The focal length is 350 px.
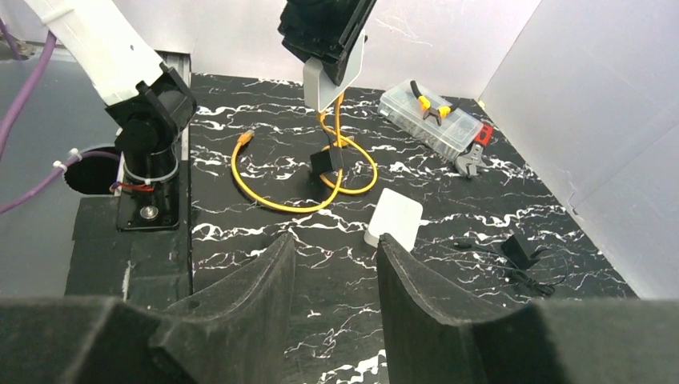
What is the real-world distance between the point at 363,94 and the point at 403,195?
0.300 meters

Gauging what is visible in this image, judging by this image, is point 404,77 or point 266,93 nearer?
point 266,93

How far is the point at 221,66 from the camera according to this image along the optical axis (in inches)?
28.09

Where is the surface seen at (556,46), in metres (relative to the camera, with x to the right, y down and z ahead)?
(0.465, -0.319, 0.736)

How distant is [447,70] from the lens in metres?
0.862

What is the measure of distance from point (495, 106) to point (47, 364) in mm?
992

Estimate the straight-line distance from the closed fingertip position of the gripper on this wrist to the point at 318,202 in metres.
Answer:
0.382

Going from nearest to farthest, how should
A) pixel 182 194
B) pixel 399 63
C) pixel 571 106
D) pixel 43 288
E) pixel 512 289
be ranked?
pixel 43 288, pixel 182 194, pixel 512 289, pixel 571 106, pixel 399 63

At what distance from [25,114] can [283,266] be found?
57.3 centimetres

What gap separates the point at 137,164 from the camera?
0.423 m

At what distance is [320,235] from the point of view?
0.490 m

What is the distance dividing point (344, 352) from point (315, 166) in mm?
264

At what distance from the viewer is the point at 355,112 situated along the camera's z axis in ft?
2.371

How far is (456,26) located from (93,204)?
774mm

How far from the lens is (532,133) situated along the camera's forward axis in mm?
792

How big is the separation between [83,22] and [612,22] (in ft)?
2.697

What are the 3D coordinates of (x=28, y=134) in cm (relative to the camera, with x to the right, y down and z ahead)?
(-42.1, -8.2, 46.4)

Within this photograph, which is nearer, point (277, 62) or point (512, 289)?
point (512, 289)

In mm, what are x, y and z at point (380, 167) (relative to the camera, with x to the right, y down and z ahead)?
(73, -50, 626)

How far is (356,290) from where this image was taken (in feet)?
1.469

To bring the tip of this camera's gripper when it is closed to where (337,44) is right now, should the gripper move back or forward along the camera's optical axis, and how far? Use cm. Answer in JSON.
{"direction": "forward", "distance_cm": 19.6}

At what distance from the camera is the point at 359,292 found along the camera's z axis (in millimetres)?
448

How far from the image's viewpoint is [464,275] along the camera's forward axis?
513 mm

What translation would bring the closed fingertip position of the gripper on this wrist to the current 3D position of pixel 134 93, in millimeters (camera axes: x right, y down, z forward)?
(-205, -124, 207)

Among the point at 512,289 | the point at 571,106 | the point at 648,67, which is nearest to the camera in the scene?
the point at 512,289

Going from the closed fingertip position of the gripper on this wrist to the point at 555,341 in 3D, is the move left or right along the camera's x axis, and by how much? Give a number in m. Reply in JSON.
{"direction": "right", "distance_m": 0.030}

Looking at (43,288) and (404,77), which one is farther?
(404,77)
